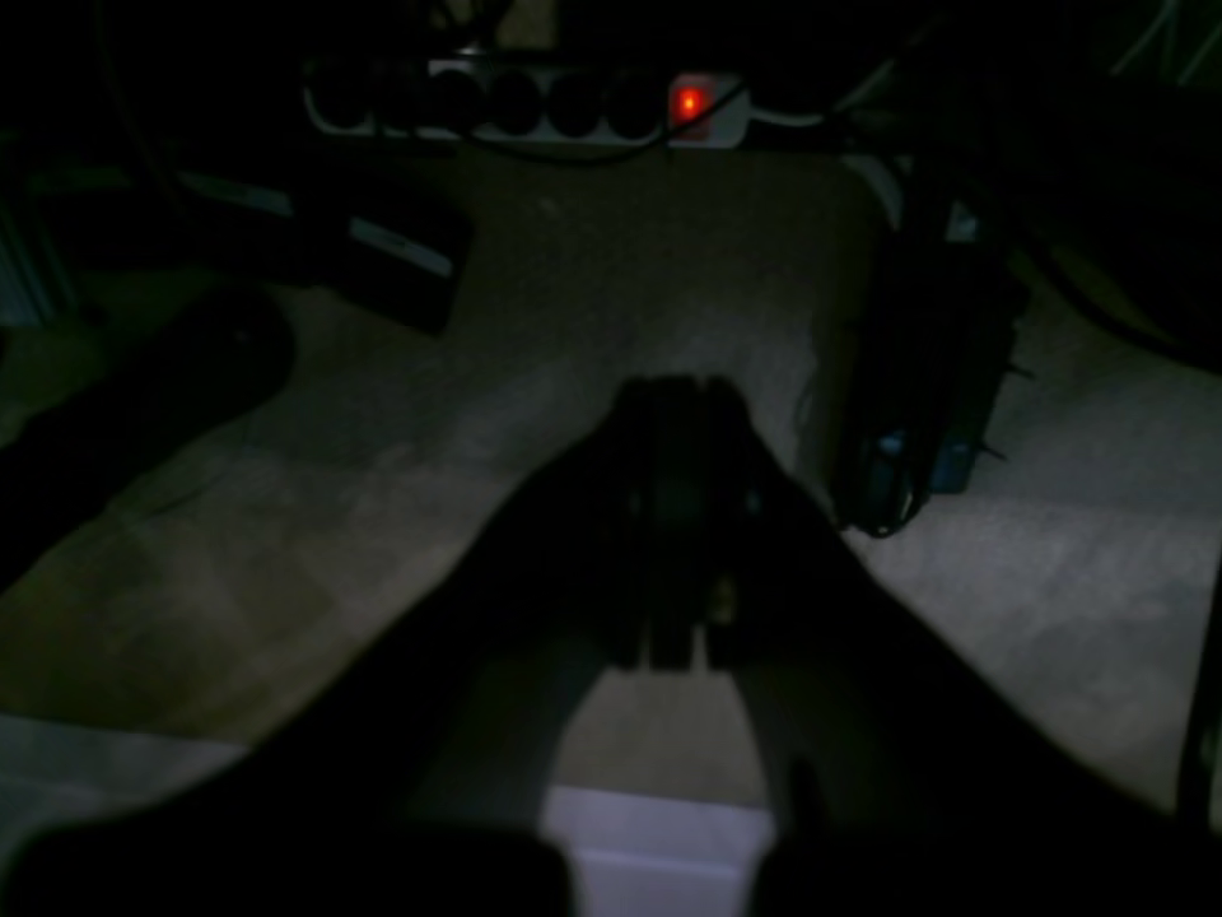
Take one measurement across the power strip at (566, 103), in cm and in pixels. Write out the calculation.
Physical span ≈ 26.4 cm
Opposite edges: (303, 94), (750, 110)
Span in pixels = √((750 − 303)² + (110 − 94)²) = 447 px
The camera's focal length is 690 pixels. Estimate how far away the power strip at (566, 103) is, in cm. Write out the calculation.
Distance = focal length × physical span / span in pixels = 690 × 26.4 / 447 = 40.8 cm
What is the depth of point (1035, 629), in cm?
71.9
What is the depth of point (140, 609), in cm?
76.5
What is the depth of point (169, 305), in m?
0.558
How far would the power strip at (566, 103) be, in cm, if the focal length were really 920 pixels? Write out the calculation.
Distance = focal length × physical span / span in pixels = 920 × 26.4 / 447 = 54.3 cm
